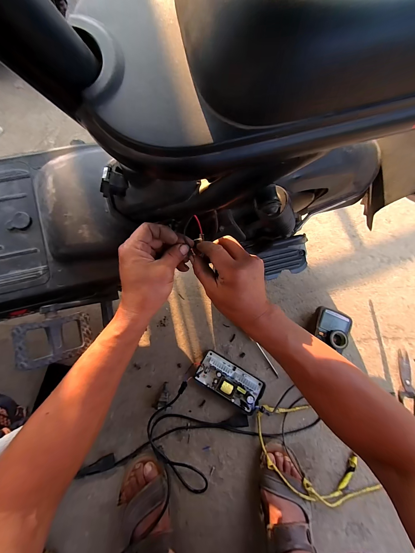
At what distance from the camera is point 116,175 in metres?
0.293

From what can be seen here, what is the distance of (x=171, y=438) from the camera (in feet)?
1.731

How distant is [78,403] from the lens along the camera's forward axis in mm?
249

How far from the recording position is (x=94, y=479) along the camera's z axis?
1.608 feet

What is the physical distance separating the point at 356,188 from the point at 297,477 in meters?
0.609

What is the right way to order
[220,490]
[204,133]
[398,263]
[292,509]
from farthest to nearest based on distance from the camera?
[398,263] > [220,490] > [292,509] > [204,133]

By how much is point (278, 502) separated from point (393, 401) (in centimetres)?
37.3

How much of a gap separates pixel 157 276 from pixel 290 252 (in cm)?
32.8

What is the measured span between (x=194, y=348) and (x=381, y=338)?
52.1 centimetres

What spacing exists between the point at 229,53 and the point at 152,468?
0.675 meters

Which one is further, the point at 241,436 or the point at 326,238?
the point at 326,238

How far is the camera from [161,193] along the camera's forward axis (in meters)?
0.259

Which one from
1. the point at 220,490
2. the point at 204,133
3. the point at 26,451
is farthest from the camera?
the point at 220,490

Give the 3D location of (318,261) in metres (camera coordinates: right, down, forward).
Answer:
(0.342, -0.046, 0.679)

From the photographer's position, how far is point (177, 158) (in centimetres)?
15.7

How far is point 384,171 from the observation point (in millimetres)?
391

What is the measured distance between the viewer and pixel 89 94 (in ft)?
0.471

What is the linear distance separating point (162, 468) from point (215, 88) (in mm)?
655

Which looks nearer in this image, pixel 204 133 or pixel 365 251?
pixel 204 133

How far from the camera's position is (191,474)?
19.64 inches

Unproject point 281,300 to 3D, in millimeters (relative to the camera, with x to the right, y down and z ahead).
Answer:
(214, 70, 640)

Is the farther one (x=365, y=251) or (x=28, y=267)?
(x=365, y=251)

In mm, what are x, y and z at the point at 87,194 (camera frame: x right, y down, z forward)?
(-173, -119, 316)
